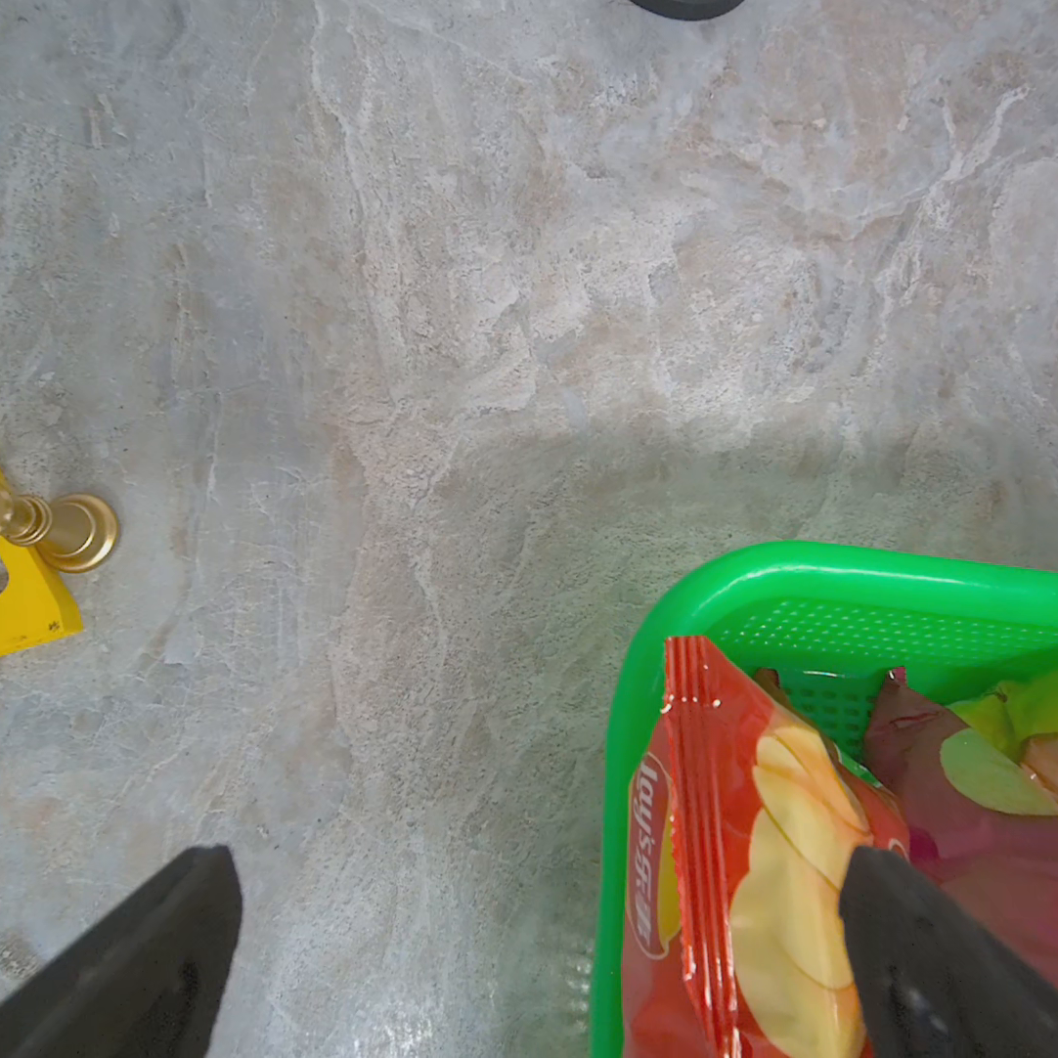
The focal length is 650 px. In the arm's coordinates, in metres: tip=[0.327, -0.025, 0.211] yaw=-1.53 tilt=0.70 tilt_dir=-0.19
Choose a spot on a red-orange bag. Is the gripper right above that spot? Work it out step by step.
Red-orange bag: pixel (746, 851)
Going straight down, the gripper lands at: (458, 720)
Gap right in the picture ≈ 0.050 m
Gap up in the picture ≈ -0.010 m
Picture right, in the arm's axes = (cos(yaw), sin(yaw)) = (cos(-1.53), sin(-1.53)) = (0.041, -0.999)
Picture up, in the arm's axes = (-sin(yaw), cos(yaw)) = (0.999, 0.041)
Move = gap right × picture right + gap up × picture up = 0.050 × (0.041, -0.999) + (-0.010) × (0.999, 0.041) = (-0.008, -0.050) m
Goal = tip + move = (0.327, -0.025) + (-0.008, -0.050) = (0.319, -0.075) m
Length of the move = √((-0.008)² + (-0.050)²) = 0.051 m
Lined up (within 0.02 m)? 0.051 ≥ 0.02, so no
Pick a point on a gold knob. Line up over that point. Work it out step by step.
Gold knob: pixel (45, 523)
Going straight down, the gripper lands at: (458, 720)
Gap right in the picture ≈ -0.152 m
Gap up in the picture ≈ 0.071 m
Picture right, in the arm's axes = (cos(yaw), sin(yaw)) = (cos(-1.53), sin(-1.53)) = (0.041, -0.999)
Picture up, in the arm's axes = (-sin(yaw), cos(yaw)) = (0.999, 0.041)
Move = gap right × picture right + gap up × picture up = -0.152 × (0.041, -0.999) + 0.071 × (0.999, 0.041) = (0.065, 0.155) m
Goal = tip + move = (0.327, -0.025) + (0.065, 0.155) = (0.392, 0.130) m
Length of the move = √(0.065² + 0.155²) = 0.168 m
Lined up before the move (within 0.02 m)? 0.168 ≥ 0.02, so no
